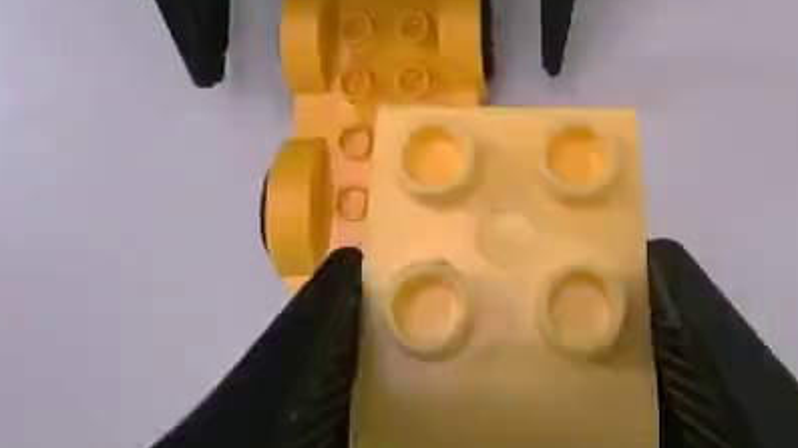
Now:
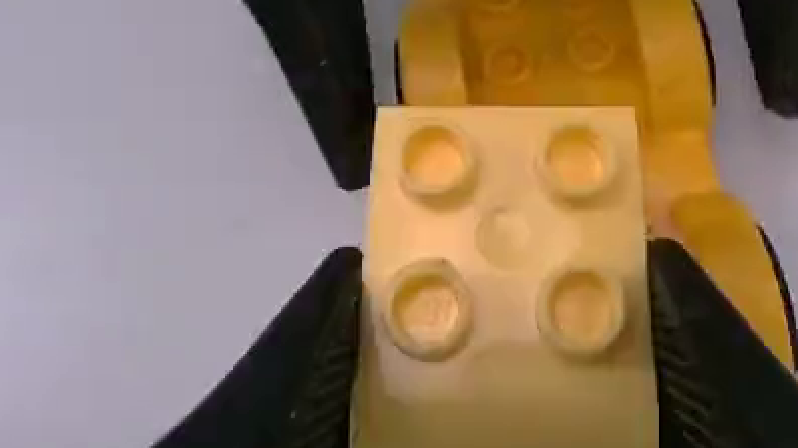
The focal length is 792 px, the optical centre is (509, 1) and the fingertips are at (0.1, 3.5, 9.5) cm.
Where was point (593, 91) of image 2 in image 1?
[413, 54]
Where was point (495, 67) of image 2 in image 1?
[346, 32]
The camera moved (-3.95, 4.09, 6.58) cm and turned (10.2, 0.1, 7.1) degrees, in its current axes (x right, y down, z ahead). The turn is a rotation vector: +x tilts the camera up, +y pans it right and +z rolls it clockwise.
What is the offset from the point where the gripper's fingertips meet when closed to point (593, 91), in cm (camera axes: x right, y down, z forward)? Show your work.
In image 1: (413, 54)
Lens distortion: small
With the camera's turn undone = (413, 54) rotated by (-10.2, -0.1, -7.1) degrees = (425, 211)
Shift in x = 425 - 593 = -168 px
Pixels from centre = 425 - 509 = -84 px
Depth = (focal length × move right - pixels from centre × move ahead) / shift = (792 × (-3.95) - (-84) × 6.58) / (-168) = (-3128.4 - (-552.72)) / (-168) = -2575.68 / (-168) = 15.3 cm
Right of the camera = (x - centre x) × depth / focal length = (593 - 509) × 15.3 / 792 = 1.6 cm
Down from the camera = (y - centre y) × depth / focal length = (91 - 1) × 15.3 / 792 = 1.7 cm
From the fingertips = (right, down, depth) - fingertips = (1.6, 1.7, 15.3) - (0.1, 3.5, 9.5) = (1.5, -1.8, 5.8) cm
Between the fingers? no
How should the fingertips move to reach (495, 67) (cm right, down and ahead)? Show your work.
In image 1: (346, 32)
Lens distortion: small
With the camera's turn undone = (346, 32) rotated by (-10.2, -0.1, -7.1) degrees = (354, 196)
Shift in x = 354 - 495 = -141 px
Pixels from centre = 354 - 509 = -155 px
Depth = (focal length × move right - pixels from centre × move ahead) / shift = (792 × (-3.95) - (-155) × 6.58) / (-141) = (-3128.4 - (-1019.9)) / (-141) = -2108.5 / (-141) = 15.0 cm
Right of the camera = (x - centre x) × depth / focal length = (495 - 509) × 15.0 / 792 = -0.3 cm
Down from the camera = (y - centre y) × depth / focal length = (67 - 1) × 15.0 / 792 = 1.2 cm
From the fingertips = (right, down, depth) - fingertips = (-0.3, 1.2, 15.0) - (0.1, 3.5, 9.5) = (-0.4, -2.3, 5.5) cm
Between the fingers? no
